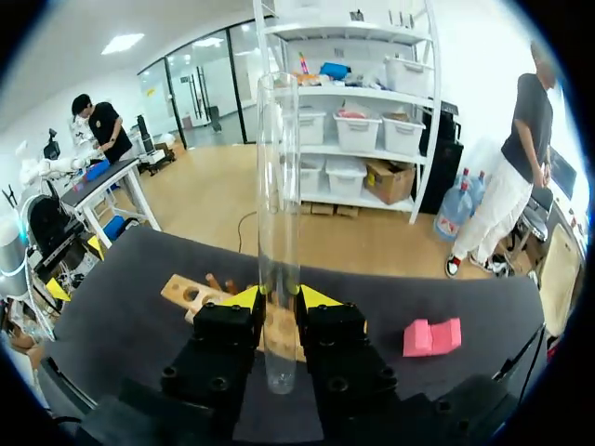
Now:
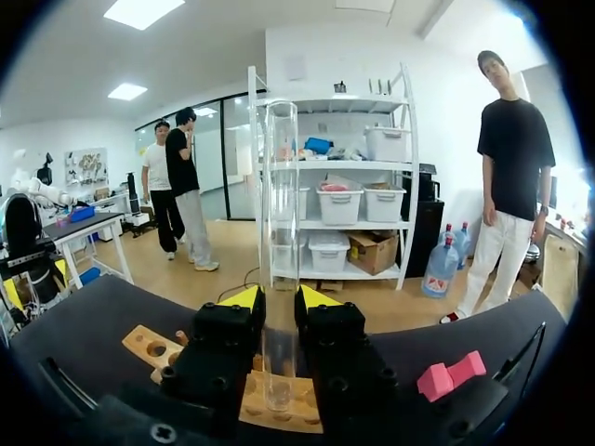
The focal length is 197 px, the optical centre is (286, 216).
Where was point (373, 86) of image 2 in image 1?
[393, 18]
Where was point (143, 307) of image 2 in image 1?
[171, 253]
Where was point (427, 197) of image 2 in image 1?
[446, 136]
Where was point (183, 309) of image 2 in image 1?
[208, 249]
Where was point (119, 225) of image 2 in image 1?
[135, 169]
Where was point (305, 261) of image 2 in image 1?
[322, 185]
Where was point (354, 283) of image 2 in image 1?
[369, 211]
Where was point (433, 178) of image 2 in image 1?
[455, 119]
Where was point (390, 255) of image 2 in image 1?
[406, 187]
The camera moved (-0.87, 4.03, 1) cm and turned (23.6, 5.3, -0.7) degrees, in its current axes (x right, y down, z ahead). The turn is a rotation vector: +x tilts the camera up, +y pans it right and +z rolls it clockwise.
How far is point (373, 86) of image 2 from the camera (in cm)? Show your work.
Match in image 1: (393, 18)
Lens distortion: too large to triangulate
Depth ≈ 107.1 cm
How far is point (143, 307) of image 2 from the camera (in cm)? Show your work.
Match in image 1: (171, 253)
Lens distortion: too large to triangulate
Depth ≈ 27.2 cm
